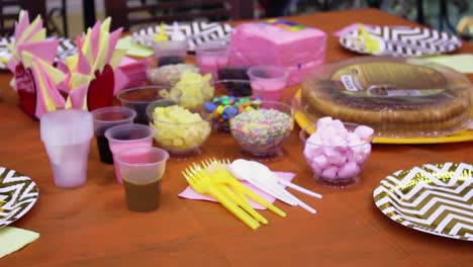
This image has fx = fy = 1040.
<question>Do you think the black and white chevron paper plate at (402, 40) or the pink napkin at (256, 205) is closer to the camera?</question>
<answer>The pink napkin, I think.</answer>
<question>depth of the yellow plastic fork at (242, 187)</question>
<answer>About 130.4 cm from the camera.</answer>
